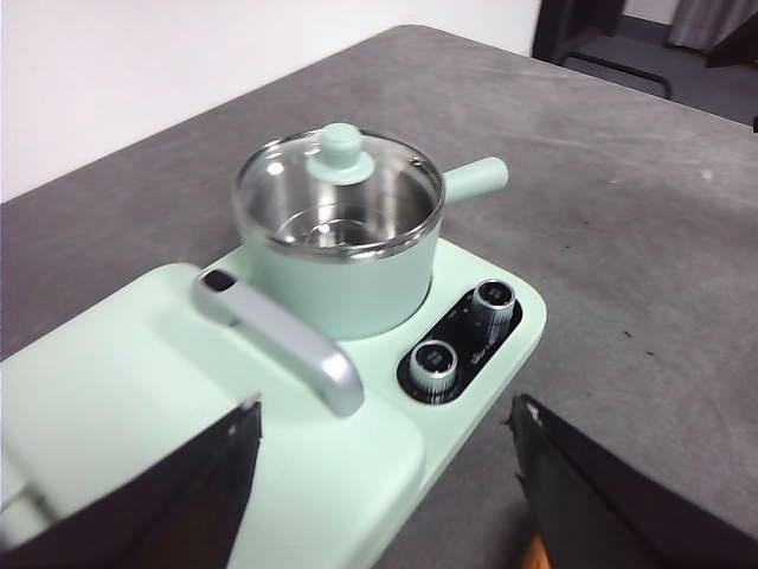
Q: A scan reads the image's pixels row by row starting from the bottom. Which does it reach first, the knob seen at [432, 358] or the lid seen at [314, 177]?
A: The knob.
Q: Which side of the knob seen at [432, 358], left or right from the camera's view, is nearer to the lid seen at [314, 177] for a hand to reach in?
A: Left.
